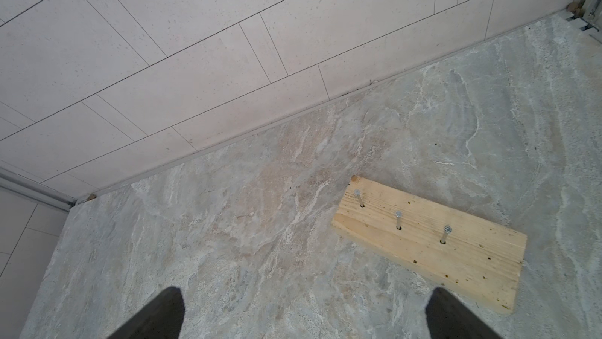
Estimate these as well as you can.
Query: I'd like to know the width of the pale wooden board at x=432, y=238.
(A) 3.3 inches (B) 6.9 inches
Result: (A) 3.3 inches
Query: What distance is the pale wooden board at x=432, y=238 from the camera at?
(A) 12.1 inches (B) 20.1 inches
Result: (A) 12.1 inches
